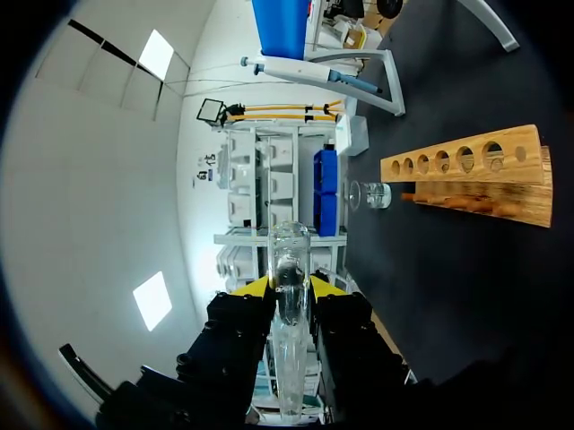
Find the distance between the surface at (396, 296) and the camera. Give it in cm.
32 centimetres
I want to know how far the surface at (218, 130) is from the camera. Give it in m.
1.72 metres
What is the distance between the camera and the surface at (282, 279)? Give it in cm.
11 centimetres
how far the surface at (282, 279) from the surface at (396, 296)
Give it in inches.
14 inches
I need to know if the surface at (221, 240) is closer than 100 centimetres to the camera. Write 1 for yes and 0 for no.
0
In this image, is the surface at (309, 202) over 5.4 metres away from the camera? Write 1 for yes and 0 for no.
0
